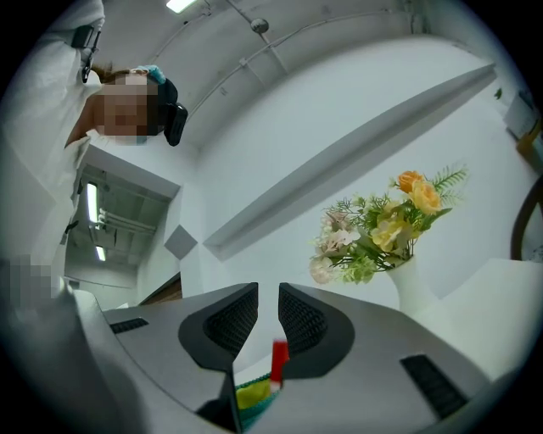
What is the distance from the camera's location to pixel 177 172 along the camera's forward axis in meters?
1.157

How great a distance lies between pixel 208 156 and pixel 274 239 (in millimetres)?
1313

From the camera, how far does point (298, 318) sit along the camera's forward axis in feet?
0.252

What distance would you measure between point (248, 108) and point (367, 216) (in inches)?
69.42

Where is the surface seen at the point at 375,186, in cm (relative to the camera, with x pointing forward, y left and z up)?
(49.1, -50.8, 16.7)

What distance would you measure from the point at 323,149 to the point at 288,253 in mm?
548

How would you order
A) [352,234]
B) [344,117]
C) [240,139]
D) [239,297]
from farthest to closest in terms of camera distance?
[240,139]
[344,117]
[352,234]
[239,297]

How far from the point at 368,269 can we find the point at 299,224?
50.4cm

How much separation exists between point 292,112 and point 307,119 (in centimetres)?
19.9

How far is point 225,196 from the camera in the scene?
2.840 ft

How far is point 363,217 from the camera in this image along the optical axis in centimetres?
18.7

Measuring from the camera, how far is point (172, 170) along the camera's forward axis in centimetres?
111.5

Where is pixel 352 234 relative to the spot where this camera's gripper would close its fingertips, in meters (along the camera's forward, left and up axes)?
(0.062, -0.132, 0.034)

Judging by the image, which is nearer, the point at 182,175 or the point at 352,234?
the point at 352,234

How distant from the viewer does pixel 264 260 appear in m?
0.725

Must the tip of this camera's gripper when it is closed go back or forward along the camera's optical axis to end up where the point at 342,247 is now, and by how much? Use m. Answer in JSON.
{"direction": "forward", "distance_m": 0.065}

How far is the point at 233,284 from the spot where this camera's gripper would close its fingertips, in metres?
0.825

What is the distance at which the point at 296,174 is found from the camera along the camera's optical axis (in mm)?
617

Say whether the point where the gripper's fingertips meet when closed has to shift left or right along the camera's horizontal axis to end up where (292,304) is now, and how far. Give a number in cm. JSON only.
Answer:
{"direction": "right", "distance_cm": 2.5}

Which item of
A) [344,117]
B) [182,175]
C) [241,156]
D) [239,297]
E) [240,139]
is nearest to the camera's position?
[239,297]

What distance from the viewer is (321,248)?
0.600 feet

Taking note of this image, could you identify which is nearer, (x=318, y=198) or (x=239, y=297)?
(x=239, y=297)

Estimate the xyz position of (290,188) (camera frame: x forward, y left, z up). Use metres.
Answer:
(0.697, -0.126, 0.182)

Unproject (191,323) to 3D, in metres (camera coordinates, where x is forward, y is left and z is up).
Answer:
(0.047, 0.038, -0.050)

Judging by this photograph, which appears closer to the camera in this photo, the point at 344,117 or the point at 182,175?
the point at 344,117

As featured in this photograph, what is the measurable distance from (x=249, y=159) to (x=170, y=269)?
1448 millimetres

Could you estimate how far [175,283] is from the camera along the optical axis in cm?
134.5
